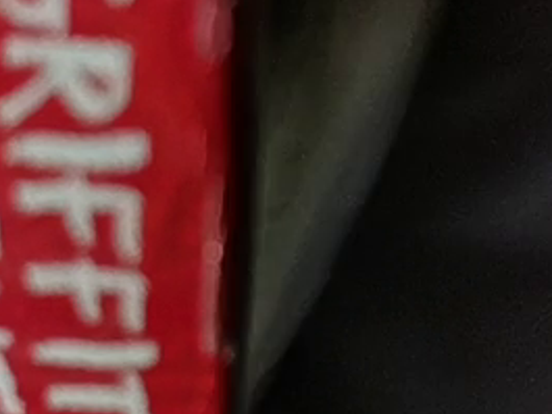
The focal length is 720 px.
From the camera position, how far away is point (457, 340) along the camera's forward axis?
0.133m

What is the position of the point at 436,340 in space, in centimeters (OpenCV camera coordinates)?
(3.2, 2.6, 13.8)

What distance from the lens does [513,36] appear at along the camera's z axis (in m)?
0.114

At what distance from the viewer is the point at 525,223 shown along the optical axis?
0.387 ft

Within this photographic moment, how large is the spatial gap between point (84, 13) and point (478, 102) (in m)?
0.090

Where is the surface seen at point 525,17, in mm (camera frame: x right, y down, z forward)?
(42, -30, 111)

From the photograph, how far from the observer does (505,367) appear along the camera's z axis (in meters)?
0.123

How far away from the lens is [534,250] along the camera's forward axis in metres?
0.117

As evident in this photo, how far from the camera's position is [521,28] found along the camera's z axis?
0.368ft

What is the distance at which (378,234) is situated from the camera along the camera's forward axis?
14.7cm

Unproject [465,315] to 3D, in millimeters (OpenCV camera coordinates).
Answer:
(36, 20, 131)

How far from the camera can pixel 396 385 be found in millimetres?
148

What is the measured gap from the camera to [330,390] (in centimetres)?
16.7

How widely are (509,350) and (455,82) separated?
4.8cm
